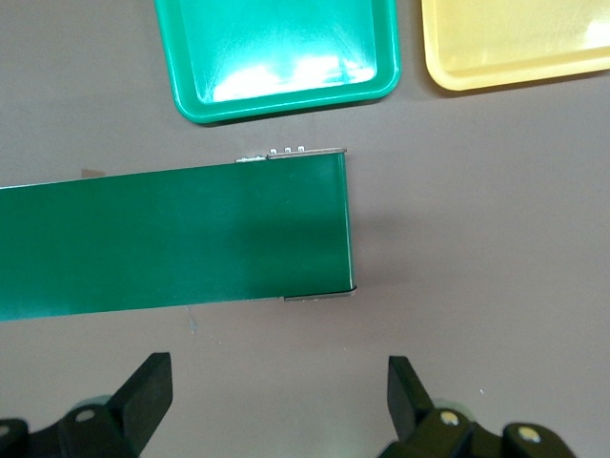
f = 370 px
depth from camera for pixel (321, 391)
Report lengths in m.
I'd estimate 0.517 m.
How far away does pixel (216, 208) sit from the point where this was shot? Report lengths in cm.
It's 38.5 cm away.
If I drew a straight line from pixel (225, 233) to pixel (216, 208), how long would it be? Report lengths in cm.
2.8 cm
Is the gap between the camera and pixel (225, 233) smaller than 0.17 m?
no
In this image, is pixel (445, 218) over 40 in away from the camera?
no
